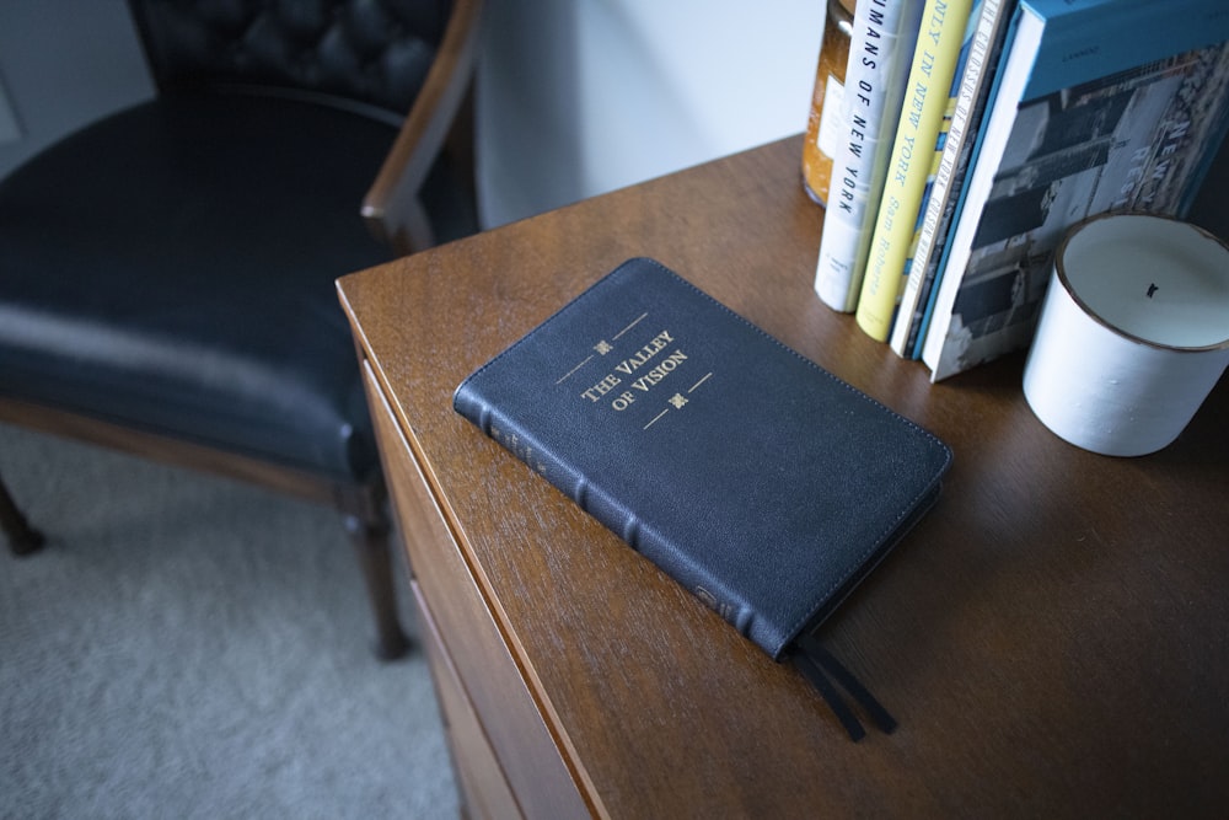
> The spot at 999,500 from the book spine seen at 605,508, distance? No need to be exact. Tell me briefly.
~159 millimetres
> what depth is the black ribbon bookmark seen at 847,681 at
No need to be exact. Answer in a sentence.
It's about 490 millimetres away.
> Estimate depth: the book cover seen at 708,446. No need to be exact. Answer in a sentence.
The depth is 542 millimetres.
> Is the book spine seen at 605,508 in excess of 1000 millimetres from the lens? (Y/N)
N
